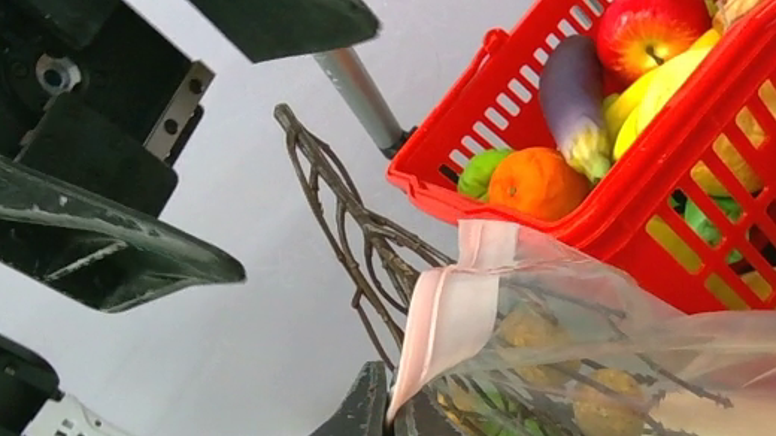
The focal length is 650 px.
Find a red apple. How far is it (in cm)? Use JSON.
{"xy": [652, 23], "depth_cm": 44.9}
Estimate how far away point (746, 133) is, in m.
0.289
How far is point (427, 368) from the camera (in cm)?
12.6
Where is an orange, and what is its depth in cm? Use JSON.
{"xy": [537, 187], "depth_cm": 43.1}
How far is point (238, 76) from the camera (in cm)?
79.0
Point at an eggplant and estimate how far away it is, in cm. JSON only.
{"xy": [569, 88], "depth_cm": 45.5}
